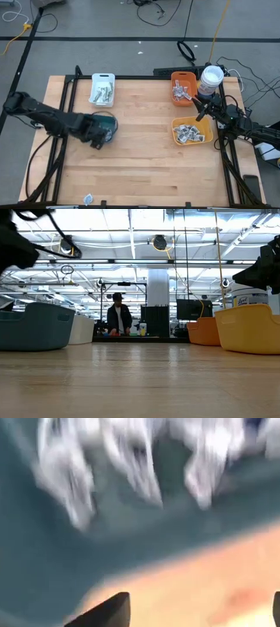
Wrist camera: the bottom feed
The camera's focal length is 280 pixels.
[INFO] lateral correction for the teal bin at pixel x=27, y=567: Left by 9.5 cm.
[INFO] left or right from the jaws to the packets at pixel x=128, y=430: Left.
[INFO] axial distance tip to the packets at pixel x=128, y=430: 6.9 cm.
[INFO] the teal bin at pixel x=27, y=567 depth estimate: 15.8 cm.
[INFO] the packets at pixel x=128, y=430 vertical alignment error from the gripper axis, hand camera: Up by 6.7 cm.
